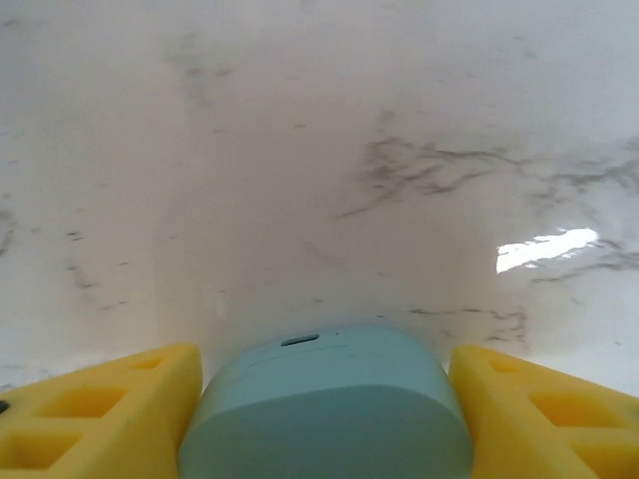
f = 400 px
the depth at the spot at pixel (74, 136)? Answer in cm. 7.9 cm
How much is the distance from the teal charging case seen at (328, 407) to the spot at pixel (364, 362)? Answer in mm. 11 mm
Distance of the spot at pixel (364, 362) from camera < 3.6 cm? no
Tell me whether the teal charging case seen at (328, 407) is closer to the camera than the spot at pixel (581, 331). yes
